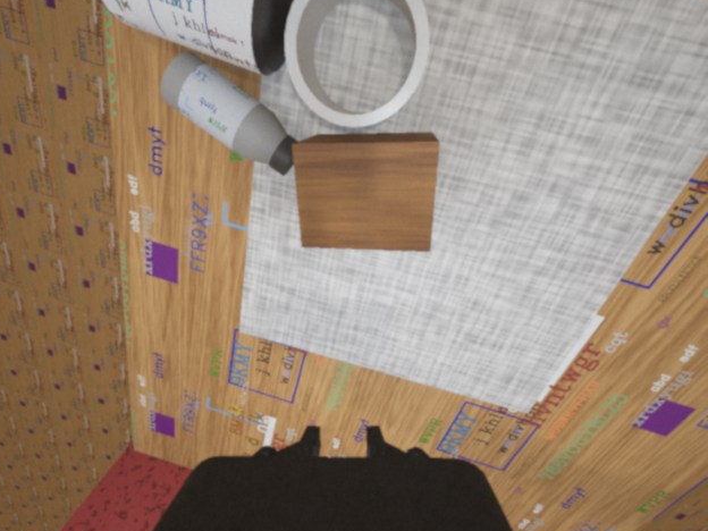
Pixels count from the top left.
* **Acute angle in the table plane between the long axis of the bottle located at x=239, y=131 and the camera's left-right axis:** 35 degrees
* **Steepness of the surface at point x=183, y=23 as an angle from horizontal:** 40 degrees
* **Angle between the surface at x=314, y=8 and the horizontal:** 90 degrees
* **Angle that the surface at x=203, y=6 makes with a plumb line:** 71 degrees
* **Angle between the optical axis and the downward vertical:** 27 degrees
